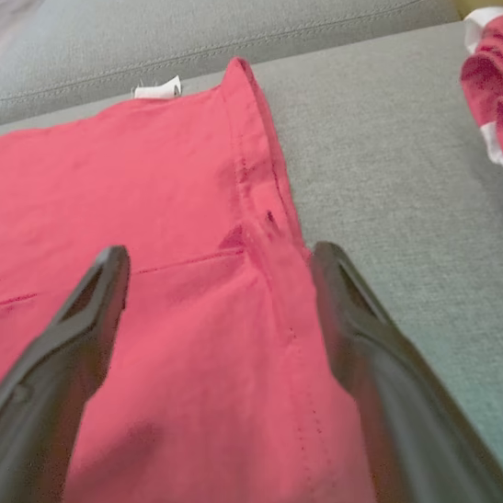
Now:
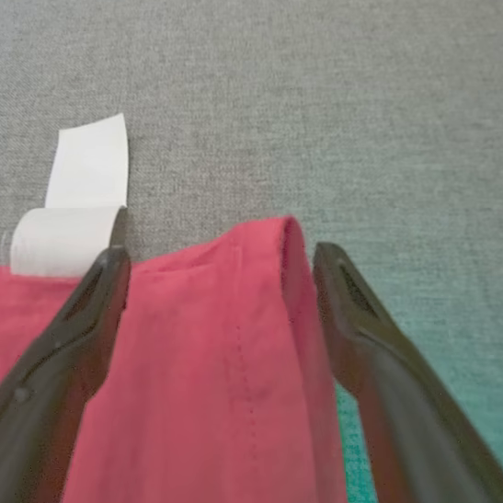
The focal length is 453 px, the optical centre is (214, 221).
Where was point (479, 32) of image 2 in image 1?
[411, 66]
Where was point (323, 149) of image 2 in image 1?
[323, 123]
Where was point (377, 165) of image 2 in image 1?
[357, 124]
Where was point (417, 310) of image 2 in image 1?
[392, 176]
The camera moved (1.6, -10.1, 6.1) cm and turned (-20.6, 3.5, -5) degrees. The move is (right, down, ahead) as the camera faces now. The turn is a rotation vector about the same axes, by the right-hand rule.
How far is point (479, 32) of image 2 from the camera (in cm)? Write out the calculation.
In image 1: (411, 66)
Lens distortion: small
Corrected for the turn = (411, 66) rotated by (20.6, -3.5, 5) degrees = (439, -121)
Shift in y = -121 − 32 = -153 px
Pixels from centre = -121 − 221 = -342 px
Depth = (focal length × move down − pixels from centre × move ahead) ÷ shift = (453 × (-10.1) − (-342) × 6.1) ÷ (-153) = (-4575.3 − (-2086.2)) ÷ (-153) = -2489.1 ÷ (-153) = 16.3 cm
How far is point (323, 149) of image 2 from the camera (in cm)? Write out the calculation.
In image 1: (323, 123)
Lens distortion: small
Corrected for the turn = (323, 123) rotated by (20.6, -3.5, 5) degrees = (326, -57)
Shift in y = -57 − 149 = -206 px
Pixels from centre = -57 − 221 = -278 px
Depth = (focal length × move down − pixels from centre × move ahead) ÷ shift = (453 × (-10.1) − (-278) × 6.1) ÷ (-206) = (-4575.3 − (-1695.8)) ÷ (-206) = -2879.5 ÷ (-206) = 14.0 cm
